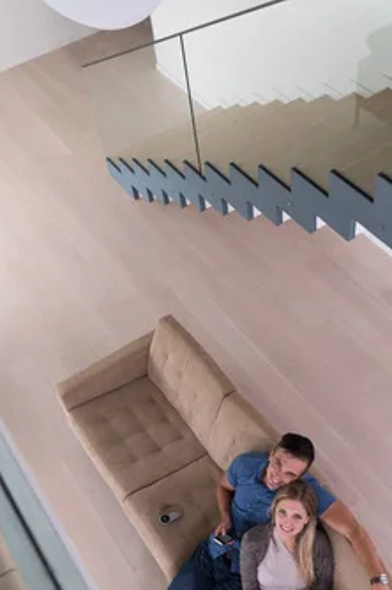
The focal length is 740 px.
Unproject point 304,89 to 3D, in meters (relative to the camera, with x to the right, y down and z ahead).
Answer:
(0.66, -1.24, 4.59)

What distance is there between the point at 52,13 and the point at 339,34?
15.7ft

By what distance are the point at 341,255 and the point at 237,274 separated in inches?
30.6

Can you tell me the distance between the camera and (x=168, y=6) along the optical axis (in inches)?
279

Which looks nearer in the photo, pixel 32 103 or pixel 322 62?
pixel 322 62

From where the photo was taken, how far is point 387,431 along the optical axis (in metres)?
4.36

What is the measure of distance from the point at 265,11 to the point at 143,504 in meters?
2.88

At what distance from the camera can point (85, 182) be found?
6.56 m

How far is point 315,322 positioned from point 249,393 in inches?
29.2

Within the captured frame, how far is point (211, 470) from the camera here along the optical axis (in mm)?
3941

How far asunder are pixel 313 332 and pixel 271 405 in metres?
0.67

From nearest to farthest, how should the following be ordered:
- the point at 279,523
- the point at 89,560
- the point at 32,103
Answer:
the point at 279,523
the point at 89,560
the point at 32,103

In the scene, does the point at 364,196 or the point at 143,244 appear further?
the point at 143,244

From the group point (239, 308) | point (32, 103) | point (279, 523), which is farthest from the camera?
point (32, 103)

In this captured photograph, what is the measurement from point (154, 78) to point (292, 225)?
1.48 meters

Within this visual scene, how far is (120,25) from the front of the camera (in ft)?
9.68

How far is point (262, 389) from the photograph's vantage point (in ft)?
15.4

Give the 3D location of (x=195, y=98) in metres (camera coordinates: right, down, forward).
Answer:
(0.00, -1.31, 5.11)

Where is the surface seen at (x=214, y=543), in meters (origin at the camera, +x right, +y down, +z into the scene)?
(0.09, 1.15, 3.37)

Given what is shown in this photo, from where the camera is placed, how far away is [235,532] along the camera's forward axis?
11.1 ft

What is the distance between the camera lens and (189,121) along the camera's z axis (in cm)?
520

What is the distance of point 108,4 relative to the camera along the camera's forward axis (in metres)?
2.78

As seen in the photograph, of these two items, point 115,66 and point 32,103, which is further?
point 32,103
